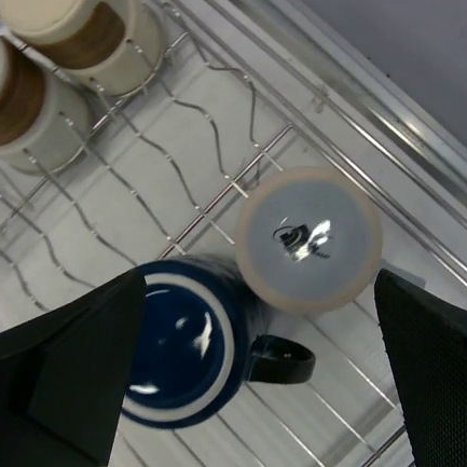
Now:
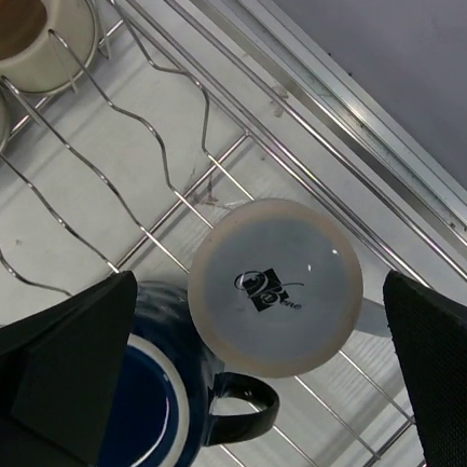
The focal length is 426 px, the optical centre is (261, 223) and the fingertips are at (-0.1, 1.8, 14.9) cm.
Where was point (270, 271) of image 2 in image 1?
[303, 226]
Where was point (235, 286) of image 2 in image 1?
[273, 239]
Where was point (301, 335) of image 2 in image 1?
[329, 281]
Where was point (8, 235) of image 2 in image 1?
[93, 210]
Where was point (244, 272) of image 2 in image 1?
[281, 227]
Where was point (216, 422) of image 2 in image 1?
[256, 361]
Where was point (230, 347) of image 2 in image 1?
[268, 289]
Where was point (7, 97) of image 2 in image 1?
[90, 102]
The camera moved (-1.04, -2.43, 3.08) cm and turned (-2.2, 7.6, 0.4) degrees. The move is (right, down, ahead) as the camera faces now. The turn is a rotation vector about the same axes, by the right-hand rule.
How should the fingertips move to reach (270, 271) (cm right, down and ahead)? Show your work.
Match in image 1: (303, 226)
Lens distortion: small
With the camera's turn undone = (303, 226) rotated by (2.2, -7.6, -0.4) degrees = (246, 210)
Parallax in y = 210 − 271 = -61 px
Pixels from centre = 210 − 223 = -13 px
Depth = (focal length × move down − pixels from centre × move ahead) ÷ parallax = (426 × (-2.43) − (-13) × 3.08) ÷ (-61) = (-1035.18 − (-40.04)) ÷ (-61) = -995.14 ÷ (-61) = 16.3 cm
Right of the camera = (x − centre x) × depth ÷ focal length = (270 − 261) × 16.3 ÷ 426 = 0.3 cm
Down from the camera = (y − centre y) × depth ÷ focal length = (271 − 223) × 16.3 ÷ 426 = 1.8 cm
Offset = (right, down, depth) − fingertips = (0.3, 1.8, 16.3) − (-0.1, 1.8, 14.9) = (0.4, 0.0, 1.4) cm
Is that point where the fingertips would close? maybe
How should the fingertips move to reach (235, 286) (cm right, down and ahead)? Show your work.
Match in image 1: (273, 239)
Lens distortion: small
With the camera's turn undone = (273, 239) rotated by (2.2, -7.6, -0.4) degrees = (216, 223)
Parallax in y = 223 − 286 = -63 px
Pixels from centre = 223 − 223 = 0 px
Depth = (focal length × move down − pixels from centre × move ahead) ÷ parallax = (426 × (-2.43) − 0 × 3.08) ÷ (-63) = (-1035.18 − 0) ÷ (-63) = -1035.18 ÷ (-63) = 16.4 cm
Right of the camera = (x − centre x) × depth ÷ focal length = (235 − 261) × 16.4 ÷ 426 = -1.0 cm
Down from the camera = (y − centre y) × depth ÷ focal length = (286 − 223) × 16.4 ÷ 426 = 2.4 cm
Offset = (right, down, depth) − fingertips = (-1.0, 2.4, 16.4) − (-0.1, 1.8, 14.9) = (-0.9, 0.6, 1.5) cm
Is that point where the fingertips would close? maybe
